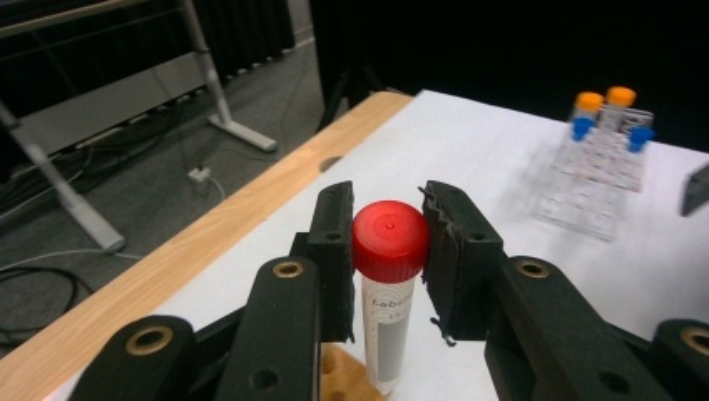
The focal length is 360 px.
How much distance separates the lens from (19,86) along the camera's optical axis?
55.48 inches

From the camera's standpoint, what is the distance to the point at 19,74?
139.6 centimetres

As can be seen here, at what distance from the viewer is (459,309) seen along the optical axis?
7.7 cm

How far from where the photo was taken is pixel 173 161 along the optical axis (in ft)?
5.53

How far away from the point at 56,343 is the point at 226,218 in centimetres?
21.2

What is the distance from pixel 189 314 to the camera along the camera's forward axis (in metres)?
0.35

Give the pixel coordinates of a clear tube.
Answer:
[388, 328]

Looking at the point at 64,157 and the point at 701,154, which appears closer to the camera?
the point at 701,154

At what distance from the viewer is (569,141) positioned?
1.311ft

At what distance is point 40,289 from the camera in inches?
47.04

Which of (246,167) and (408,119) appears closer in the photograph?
(408,119)

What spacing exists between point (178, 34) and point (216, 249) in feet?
6.10

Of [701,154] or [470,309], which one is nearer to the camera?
[470,309]

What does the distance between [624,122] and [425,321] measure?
0.34 m

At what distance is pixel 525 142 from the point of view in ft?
1.71

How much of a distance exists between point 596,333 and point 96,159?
2.13 metres

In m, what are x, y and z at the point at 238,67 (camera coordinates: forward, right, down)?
(2.322, -0.745, -0.858)

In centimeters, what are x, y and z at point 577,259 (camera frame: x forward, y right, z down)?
(36.4, 22.5, 5.9)
